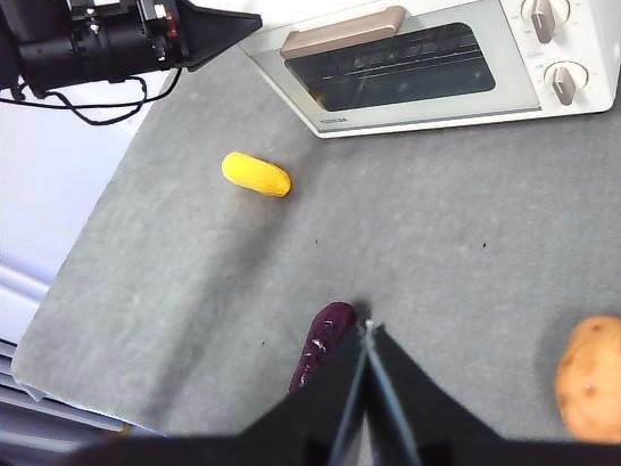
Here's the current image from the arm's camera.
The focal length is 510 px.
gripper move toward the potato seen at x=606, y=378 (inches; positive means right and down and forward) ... [6, 6, 7]
